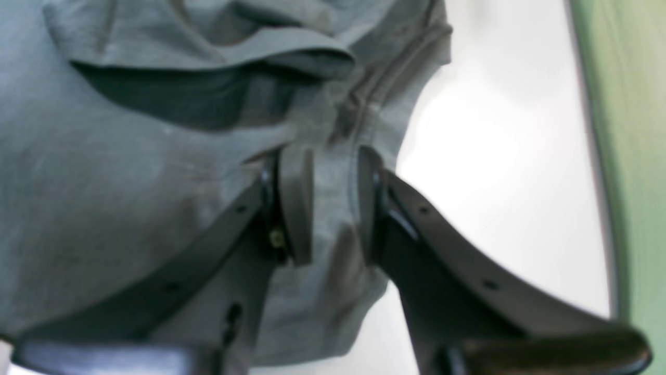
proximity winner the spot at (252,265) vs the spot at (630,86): The spot at (252,265).
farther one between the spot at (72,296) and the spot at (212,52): The spot at (212,52).
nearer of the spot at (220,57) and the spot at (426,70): The spot at (220,57).
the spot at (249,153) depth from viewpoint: 0.140 m.
